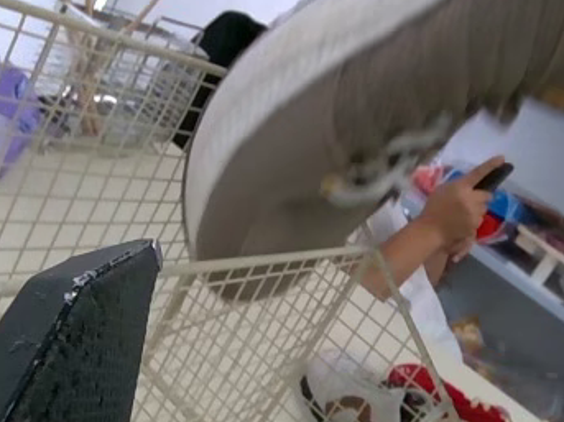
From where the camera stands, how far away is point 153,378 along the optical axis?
1.343 ft

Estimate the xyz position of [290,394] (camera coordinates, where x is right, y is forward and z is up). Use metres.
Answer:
(0.007, 0.525, -0.149)

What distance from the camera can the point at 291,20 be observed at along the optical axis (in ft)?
0.785

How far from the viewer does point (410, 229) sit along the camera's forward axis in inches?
34.48

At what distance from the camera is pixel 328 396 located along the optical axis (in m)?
0.508

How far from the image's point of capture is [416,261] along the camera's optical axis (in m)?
0.870

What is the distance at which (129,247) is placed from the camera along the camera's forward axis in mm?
97

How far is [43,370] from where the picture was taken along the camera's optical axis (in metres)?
0.065

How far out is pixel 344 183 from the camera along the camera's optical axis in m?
0.248

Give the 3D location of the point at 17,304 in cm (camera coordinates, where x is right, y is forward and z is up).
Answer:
(-3.0, 7.6, -1.1)

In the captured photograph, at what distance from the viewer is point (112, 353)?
84mm

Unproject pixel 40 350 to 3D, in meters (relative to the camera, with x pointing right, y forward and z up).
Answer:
(-0.024, 0.066, -0.014)
